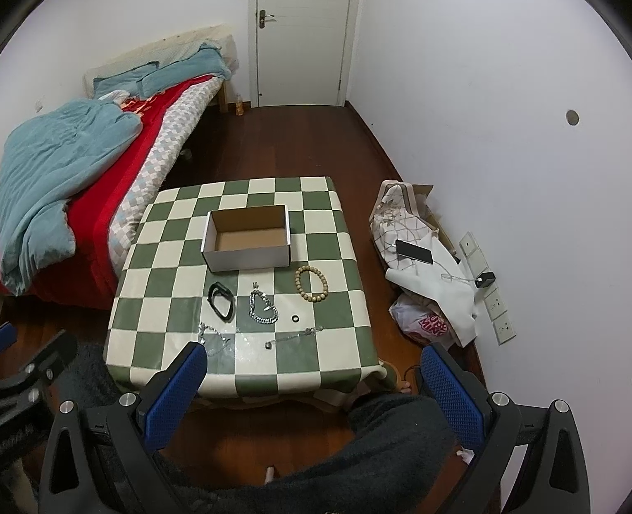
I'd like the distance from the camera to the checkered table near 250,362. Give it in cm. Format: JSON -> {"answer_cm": 41.2}
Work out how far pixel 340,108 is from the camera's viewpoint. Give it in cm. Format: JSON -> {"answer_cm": 224.9}
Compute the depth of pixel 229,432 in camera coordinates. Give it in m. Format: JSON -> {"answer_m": 0.651}
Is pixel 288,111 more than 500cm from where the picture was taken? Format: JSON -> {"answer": false}
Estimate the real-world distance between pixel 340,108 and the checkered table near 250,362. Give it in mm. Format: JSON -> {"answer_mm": 2520}
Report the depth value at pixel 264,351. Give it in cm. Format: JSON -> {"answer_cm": 42.8}
